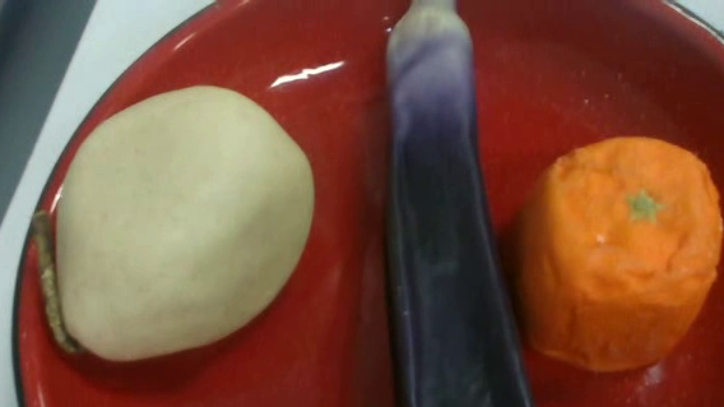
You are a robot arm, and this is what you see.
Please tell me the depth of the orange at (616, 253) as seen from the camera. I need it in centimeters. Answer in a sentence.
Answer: Seen from the camera, the orange at (616, 253) lies at a depth of 19.7 centimeters.
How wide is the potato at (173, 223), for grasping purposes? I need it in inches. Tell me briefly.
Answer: Measured across, the potato at (173, 223) comes to 3.4 inches.
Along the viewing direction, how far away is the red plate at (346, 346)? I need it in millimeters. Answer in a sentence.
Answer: The distance from the camera to the red plate at (346, 346) is 257 millimeters.
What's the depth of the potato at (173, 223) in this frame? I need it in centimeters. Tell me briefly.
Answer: The potato at (173, 223) sits 21.2 centimeters from the camera.
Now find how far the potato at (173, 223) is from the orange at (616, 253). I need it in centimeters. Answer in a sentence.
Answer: The direct distance between the orange at (616, 253) and the potato at (173, 223) works out to 11.7 centimeters.
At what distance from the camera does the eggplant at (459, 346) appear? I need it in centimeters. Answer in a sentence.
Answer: Looking through the camera, the eggplant at (459, 346) is about 21.2 centimeters away.
